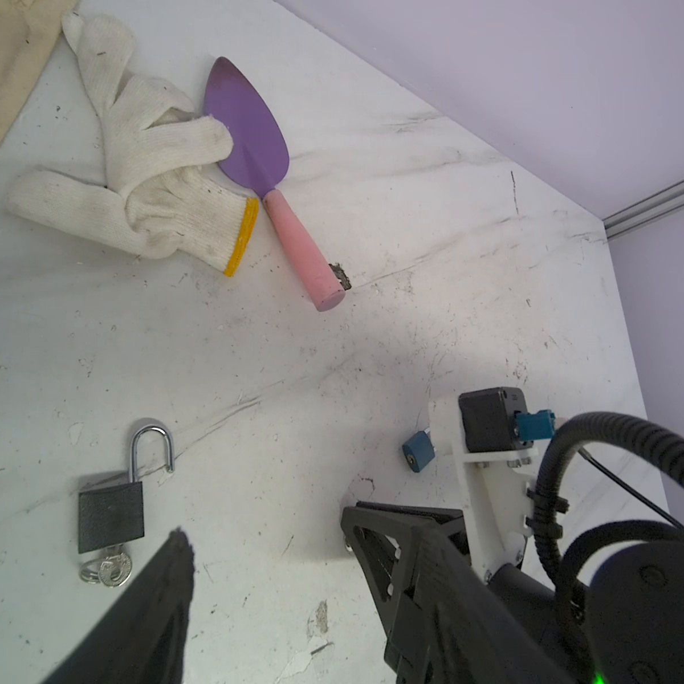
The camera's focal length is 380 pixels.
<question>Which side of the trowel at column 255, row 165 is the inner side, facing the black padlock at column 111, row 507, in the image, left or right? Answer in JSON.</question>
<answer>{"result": "left"}</answer>
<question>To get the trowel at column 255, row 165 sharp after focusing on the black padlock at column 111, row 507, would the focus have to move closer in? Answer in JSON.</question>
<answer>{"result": "no"}</answer>
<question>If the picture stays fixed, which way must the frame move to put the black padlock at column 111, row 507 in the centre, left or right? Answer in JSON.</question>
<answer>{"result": "left"}</answer>
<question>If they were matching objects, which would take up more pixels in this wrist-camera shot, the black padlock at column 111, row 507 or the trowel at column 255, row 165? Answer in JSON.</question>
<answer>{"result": "the black padlock"}</answer>
